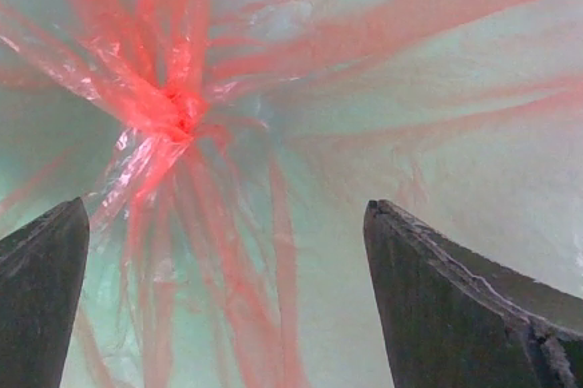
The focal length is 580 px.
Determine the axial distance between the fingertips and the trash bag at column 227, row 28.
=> 0.081 meters from the fingertips.
